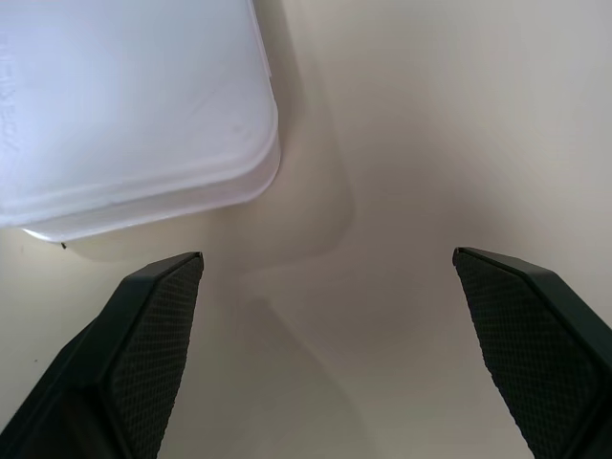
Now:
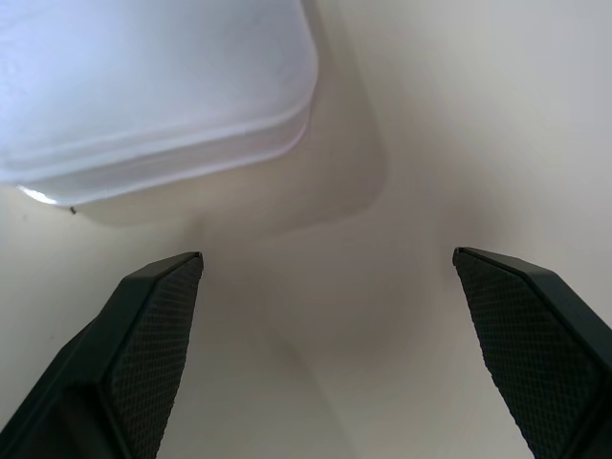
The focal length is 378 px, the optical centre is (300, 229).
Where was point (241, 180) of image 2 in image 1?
[218, 221]
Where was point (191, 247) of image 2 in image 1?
hidden
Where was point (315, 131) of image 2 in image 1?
[291, 175]
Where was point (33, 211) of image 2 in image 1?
[31, 245]
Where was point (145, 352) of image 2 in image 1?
on the gripper
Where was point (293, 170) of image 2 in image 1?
[267, 212]
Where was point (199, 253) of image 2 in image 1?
on the gripper
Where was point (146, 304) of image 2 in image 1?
on the gripper
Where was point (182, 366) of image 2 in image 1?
on the gripper
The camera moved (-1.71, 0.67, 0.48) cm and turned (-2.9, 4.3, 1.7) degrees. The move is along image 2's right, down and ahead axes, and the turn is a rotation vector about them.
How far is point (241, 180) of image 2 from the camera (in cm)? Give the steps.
In image 1: (218, 221)
Lens distortion: small
Corrected for the turn = (218, 221) rotated by (2.9, -4.3, -1.7) degrees = (187, 204)
Parallax in x = 187 - 241 = -54 px
Pixels from centre = 187 - 300 = -113 px
Depth = (focal length * move right - pixels from centre * move ahead) / parallax = (378 * (-1.71) - (-113) * 0.48) / (-54) = (-646.38 - (-54.24)) / (-54) = -592.14 / (-54) = 11.0 cm
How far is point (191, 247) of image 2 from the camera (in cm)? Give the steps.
In image 1: hidden, so can't triangulate
Depth: about 10.4 cm
